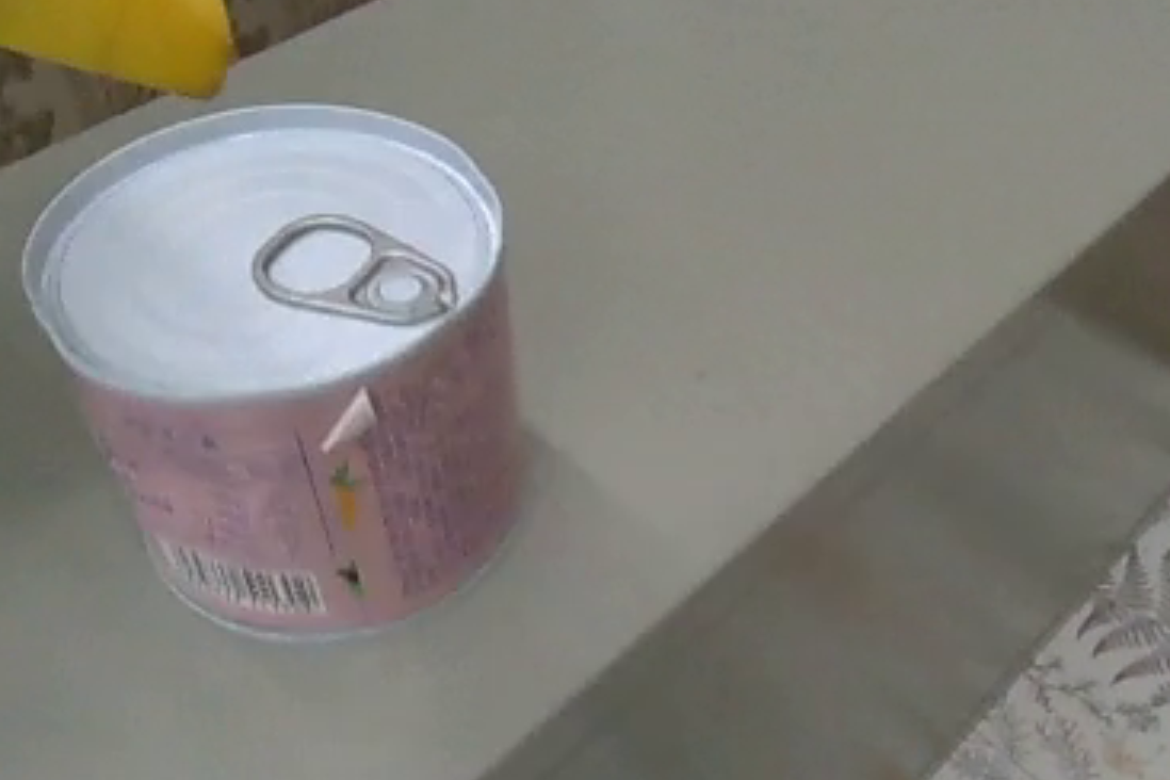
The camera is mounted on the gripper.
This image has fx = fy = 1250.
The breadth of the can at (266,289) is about 2.7 inches.
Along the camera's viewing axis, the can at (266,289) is 7.6 inches out.
